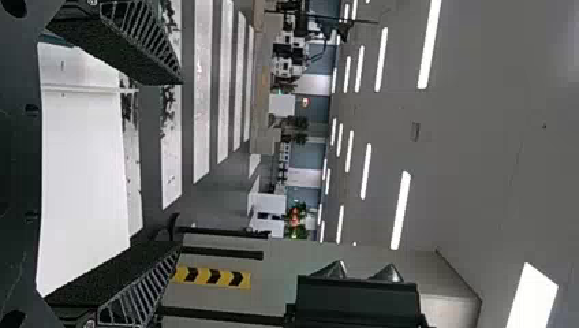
The distance from the camera to the surface at (x=452, y=45) is 3.23 metres.
The surface at (x=321, y=108) lies at roughly 13.42 metres from the camera.
In this image, the depth of the surface at (x=378, y=69) is roughly 6.13 metres.
Along the camera's viewing axis, the surface at (x=433, y=219) is 3.32 metres out.
In camera coordinates, the surface at (x=495, y=271) has a depth of 2.26 metres.
The surface at (x=555, y=239) is at a depth of 1.78 metres.
From where the picture was taken, the surface at (x=471, y=144) is about 2.71 metres away.
The segment joining the surface at (x=555, y=239) and the surface at (x=433, y=219) has a length of 1.55 metres.
